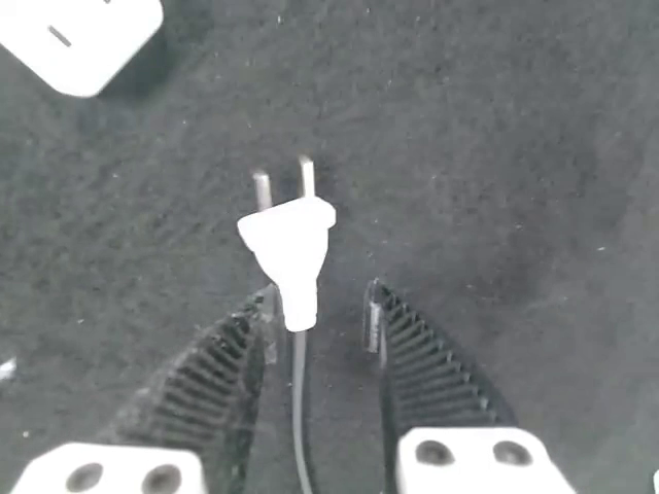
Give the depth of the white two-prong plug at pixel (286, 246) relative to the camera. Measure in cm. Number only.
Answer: 12.7
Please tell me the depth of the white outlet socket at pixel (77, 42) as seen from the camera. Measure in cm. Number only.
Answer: 9.6
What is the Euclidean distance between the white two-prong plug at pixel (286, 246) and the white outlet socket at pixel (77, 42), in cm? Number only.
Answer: 6.6
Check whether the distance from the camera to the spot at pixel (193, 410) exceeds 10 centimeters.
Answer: nope
